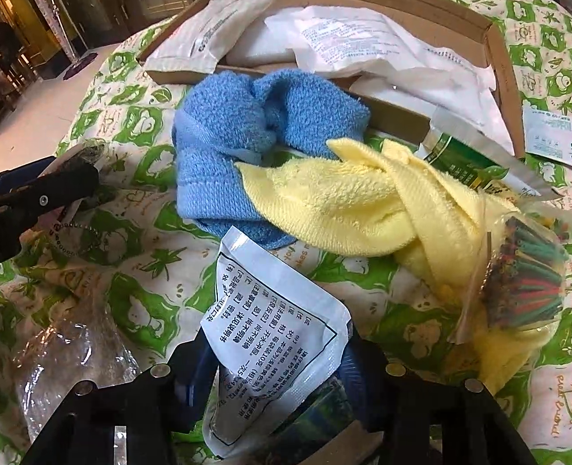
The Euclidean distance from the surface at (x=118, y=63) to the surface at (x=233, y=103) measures 27.6 cm.
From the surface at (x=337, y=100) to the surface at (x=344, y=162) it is 3.6 cm.
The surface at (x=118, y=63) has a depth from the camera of 25.5 cm.
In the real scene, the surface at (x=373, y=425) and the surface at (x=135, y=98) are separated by 28.8 cm, point to point.
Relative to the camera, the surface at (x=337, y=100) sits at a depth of 13.4 cm.
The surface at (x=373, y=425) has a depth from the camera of 5.9 cm.
